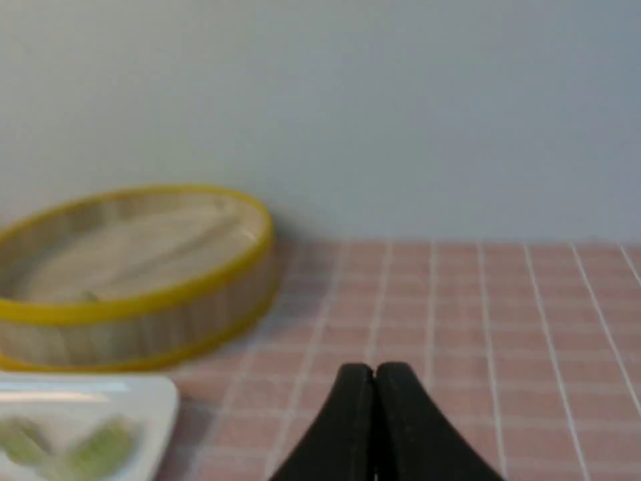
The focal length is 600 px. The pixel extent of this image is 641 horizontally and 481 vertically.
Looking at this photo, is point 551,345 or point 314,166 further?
point 314,166

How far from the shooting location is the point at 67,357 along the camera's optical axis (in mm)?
469

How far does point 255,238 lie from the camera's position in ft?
1.996

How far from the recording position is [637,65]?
1.754ft

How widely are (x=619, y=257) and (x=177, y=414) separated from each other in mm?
443

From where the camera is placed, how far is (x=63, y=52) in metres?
0.633

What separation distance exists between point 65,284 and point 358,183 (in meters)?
0.299

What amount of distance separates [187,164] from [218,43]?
0.449 feet

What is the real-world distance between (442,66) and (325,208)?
193 millimetres

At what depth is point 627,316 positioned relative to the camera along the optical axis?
49.8 centimetres

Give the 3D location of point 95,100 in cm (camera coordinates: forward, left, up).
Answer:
(65.2, 23.4, 14.6)

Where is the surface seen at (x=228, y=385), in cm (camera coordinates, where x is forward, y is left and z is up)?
(45.8, 6.9, -10.9)

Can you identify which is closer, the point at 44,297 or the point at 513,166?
the point at 44,297

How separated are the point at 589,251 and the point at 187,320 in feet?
1.327

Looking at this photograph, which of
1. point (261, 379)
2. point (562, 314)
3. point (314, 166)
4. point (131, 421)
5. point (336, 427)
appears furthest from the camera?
point (314, 166)

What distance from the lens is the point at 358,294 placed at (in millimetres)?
566

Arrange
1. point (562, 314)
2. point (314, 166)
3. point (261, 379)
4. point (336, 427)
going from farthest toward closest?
point (314, 166)
point (562, 314)
point (261, 379)
point (336, 427)

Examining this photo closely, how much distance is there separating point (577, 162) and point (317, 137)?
26.0 cm

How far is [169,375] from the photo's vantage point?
477 mm

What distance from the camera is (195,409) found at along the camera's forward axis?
43.7 cm

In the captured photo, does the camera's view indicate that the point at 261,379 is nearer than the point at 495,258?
Yes

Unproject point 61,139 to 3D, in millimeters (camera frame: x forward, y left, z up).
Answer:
(682, 281, 109)

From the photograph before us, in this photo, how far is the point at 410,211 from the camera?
64.5 centimetres
